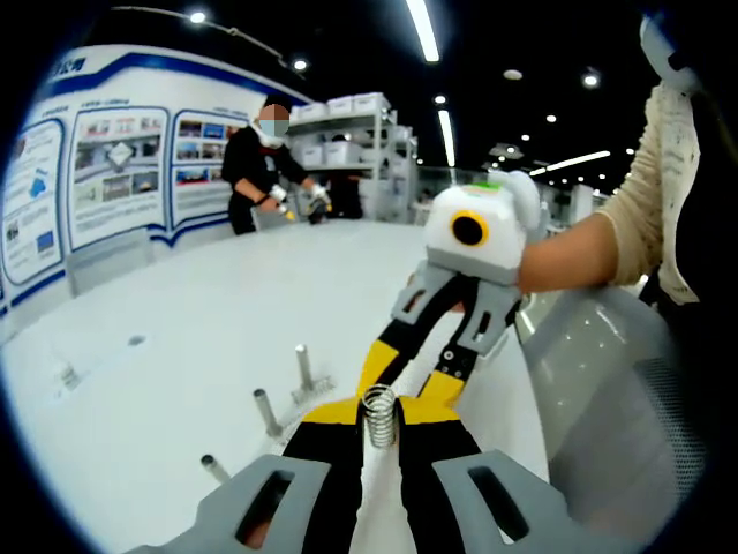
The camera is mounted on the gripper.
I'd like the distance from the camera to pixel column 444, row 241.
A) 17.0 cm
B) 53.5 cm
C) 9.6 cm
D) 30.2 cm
A)
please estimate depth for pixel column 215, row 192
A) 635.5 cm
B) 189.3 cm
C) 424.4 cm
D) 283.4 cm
B)
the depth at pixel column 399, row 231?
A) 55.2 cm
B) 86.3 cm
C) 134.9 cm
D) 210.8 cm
C)
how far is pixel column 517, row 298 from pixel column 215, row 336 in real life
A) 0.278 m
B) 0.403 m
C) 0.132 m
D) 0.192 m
B)
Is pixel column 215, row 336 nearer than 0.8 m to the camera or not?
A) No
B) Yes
B)
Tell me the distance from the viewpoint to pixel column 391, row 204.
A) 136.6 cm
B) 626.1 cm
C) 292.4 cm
C)
